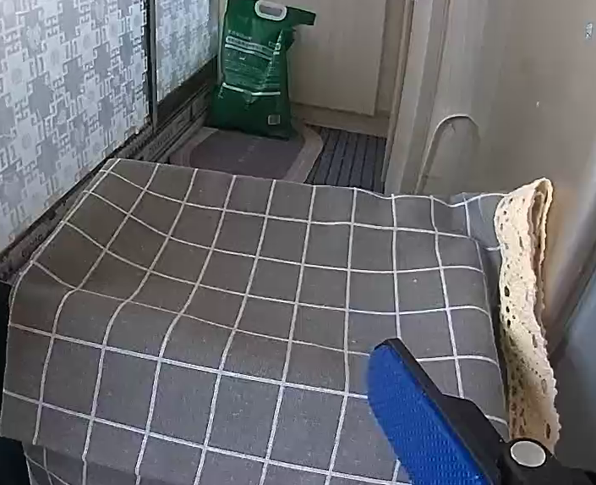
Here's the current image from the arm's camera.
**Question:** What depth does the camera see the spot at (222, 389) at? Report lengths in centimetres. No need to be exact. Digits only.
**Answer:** 25

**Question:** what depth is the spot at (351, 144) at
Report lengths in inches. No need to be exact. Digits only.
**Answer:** 63

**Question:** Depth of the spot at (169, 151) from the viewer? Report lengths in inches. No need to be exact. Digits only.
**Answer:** 54

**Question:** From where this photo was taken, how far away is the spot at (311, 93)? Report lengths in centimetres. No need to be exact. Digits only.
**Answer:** 162

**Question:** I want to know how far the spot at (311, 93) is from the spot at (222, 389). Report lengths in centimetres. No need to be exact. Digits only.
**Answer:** 147

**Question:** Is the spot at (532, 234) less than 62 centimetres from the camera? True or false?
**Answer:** true

